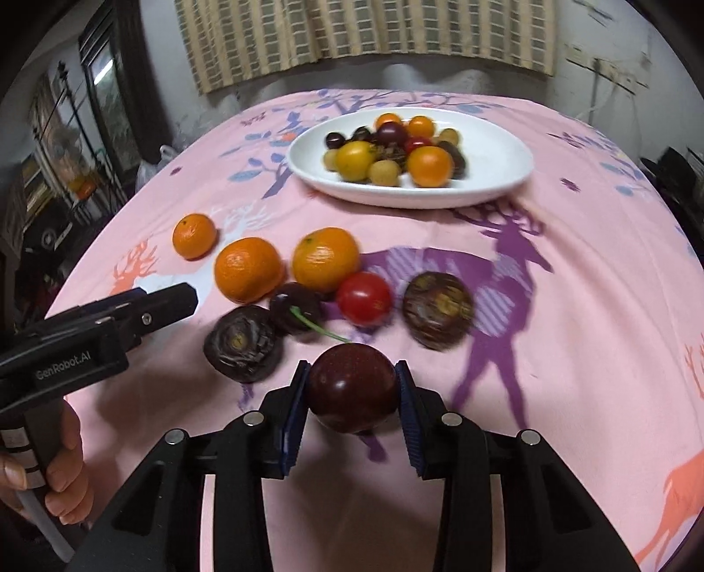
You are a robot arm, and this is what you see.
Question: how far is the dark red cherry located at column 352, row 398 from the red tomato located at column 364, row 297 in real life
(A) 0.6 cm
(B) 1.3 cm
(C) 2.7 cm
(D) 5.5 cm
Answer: D

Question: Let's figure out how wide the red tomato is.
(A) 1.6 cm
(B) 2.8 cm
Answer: B

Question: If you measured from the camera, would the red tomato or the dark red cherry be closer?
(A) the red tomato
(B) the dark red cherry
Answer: B

